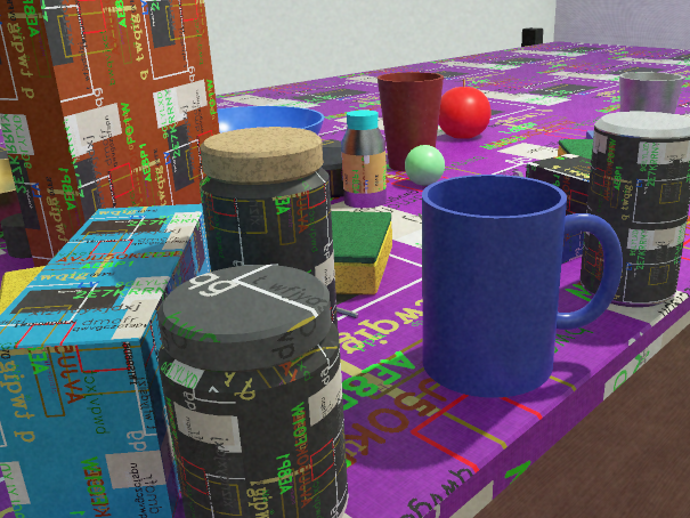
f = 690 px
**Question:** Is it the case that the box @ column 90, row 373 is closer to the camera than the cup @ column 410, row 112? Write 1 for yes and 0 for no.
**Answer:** 1

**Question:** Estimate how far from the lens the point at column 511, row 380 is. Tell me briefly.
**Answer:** Maybe 365 millimetres.

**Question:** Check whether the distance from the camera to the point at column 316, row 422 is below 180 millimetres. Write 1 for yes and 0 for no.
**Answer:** 0

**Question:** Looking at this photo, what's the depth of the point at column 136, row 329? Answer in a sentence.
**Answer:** Its depth is about 273 millimetres.

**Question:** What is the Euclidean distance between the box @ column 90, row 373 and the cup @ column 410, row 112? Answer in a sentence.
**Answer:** I'd say 551 millimetres.

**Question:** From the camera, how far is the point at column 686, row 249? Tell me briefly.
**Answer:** Looks like 543 millimetres.

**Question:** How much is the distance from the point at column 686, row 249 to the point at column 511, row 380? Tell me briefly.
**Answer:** Close to 270 millimetres.

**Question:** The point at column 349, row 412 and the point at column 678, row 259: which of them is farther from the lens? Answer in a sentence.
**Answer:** It's the point at column 678, row 259.

